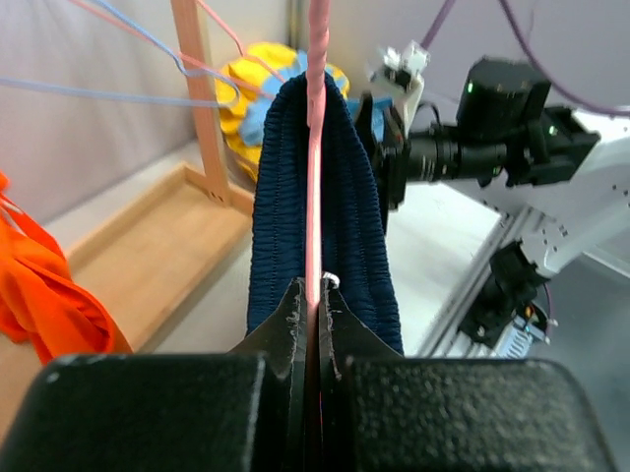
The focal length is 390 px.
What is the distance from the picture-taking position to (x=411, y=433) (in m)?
0.030

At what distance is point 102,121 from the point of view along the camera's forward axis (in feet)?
2.456

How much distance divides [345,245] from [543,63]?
2.441 feet

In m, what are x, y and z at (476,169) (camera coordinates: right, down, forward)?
(0.163, -0.070, 0.391)

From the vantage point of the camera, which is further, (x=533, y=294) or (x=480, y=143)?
(x=533, y=294)

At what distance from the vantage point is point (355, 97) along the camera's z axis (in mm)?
1042

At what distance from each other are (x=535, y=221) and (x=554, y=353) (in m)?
0.323

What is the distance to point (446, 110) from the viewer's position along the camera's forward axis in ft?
2.946

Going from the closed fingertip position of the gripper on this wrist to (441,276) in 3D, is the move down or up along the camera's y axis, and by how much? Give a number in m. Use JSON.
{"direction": "down", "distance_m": 0.061}

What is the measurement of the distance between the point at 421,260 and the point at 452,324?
0.145 meters

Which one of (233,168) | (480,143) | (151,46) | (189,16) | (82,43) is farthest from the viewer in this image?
(233,168)

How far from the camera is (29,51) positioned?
59.0cm

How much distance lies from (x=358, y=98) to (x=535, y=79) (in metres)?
0.750

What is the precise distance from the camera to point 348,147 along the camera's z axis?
0.644 feet

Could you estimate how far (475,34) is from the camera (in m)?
0.766

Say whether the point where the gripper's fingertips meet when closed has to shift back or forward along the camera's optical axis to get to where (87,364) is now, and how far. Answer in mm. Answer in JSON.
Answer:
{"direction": "back", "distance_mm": 116}

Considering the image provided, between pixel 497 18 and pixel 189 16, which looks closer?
pixel 189 16

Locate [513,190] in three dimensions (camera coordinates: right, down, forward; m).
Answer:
(0.464, -0.112, 0.903)

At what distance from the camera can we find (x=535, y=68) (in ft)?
1.122

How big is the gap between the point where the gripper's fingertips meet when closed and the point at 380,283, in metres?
0.042

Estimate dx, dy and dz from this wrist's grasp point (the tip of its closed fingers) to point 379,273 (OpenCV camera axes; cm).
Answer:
(3.1, -0.1, 3.0)

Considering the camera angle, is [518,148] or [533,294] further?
[533,294]

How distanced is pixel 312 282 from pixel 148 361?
94 mm

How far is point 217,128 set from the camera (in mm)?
667

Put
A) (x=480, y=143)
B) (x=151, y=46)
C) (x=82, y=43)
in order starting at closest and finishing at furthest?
1. (x=480, y=143)
2. (x=82, y=43)
3. (x=151, y=46)

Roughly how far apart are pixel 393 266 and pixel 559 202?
1.394ft

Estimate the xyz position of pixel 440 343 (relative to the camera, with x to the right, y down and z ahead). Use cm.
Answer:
(21.6, 18.7, 67.0)
